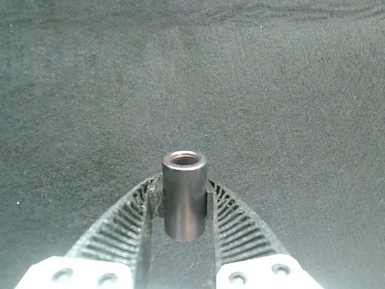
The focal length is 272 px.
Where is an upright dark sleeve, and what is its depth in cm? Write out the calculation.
Location: (184, 201)
Edge pixels: (181, 241), (185, 151)
Size in pixels = sqrt((185 - 181)**2 + (241 - 151)**2) = 90 px
Actual size ~ 4.1 cm
Depth = focal length * actual size / size in pixels = 272 * 4.1 / 90 = 12.4 cm
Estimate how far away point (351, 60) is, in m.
0.252
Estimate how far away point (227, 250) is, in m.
0.089
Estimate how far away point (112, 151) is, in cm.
18.5
